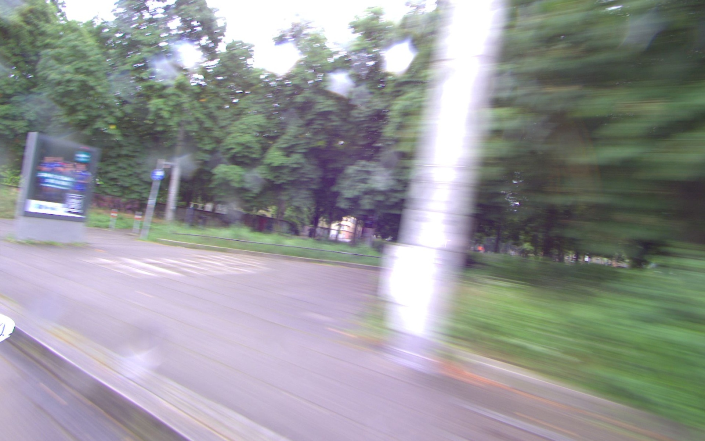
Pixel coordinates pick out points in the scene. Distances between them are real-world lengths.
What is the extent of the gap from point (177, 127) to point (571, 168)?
1010 inches

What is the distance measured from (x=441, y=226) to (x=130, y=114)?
941 inches

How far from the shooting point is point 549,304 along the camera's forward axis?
594 centimetres

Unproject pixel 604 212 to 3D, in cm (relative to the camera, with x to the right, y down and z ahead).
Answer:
(404, -28, 586)

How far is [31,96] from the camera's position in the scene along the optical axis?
2912 centimetres

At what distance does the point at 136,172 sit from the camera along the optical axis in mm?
22110

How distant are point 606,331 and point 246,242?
12243mm

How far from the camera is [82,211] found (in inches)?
382

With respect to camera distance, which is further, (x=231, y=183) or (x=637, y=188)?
(x=231, y=183)

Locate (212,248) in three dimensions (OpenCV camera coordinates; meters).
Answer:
(-5.06, 0.63, 12.96)

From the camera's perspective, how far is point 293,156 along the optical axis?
22.0 metres

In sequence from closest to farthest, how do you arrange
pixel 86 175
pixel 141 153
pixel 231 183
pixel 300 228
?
pixel 86 175
pixel 231 183
pixel 141 153
pixel 300 228

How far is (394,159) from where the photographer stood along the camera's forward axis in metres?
20.9

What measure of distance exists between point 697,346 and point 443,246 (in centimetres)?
222

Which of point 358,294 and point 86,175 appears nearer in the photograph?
point 358,294

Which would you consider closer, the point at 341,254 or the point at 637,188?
the point at 637,188

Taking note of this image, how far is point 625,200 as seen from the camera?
514 centimetres

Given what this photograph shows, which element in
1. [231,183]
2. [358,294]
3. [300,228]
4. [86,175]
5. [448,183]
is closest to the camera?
[448,183]

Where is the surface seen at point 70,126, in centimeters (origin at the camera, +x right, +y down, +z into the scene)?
(-1736, -614, 2220)

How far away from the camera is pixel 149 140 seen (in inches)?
927

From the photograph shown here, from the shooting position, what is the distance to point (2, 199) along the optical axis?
15.6 metres

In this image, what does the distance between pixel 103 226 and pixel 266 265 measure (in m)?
11.6

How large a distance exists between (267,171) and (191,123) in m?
5.68
